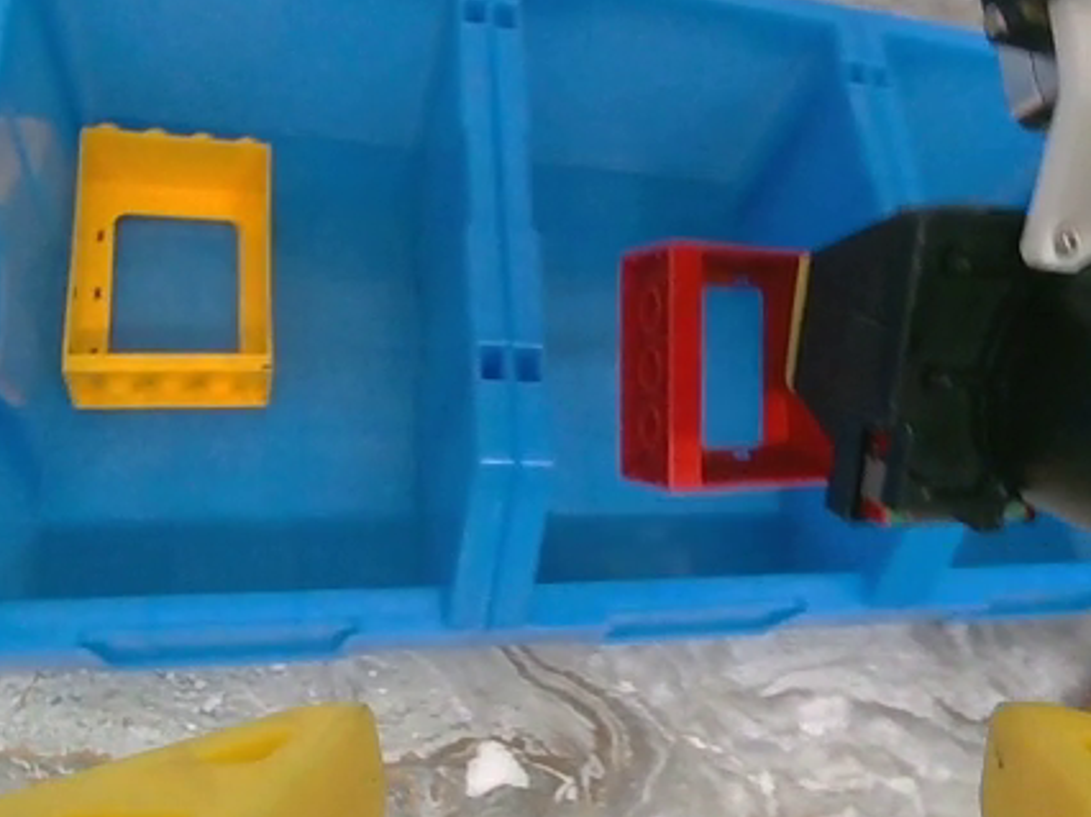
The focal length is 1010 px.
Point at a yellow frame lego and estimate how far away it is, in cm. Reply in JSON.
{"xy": [134, 172], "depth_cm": 37.8}
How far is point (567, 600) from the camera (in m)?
0.327
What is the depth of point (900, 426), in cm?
19.6
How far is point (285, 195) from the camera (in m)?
0.411
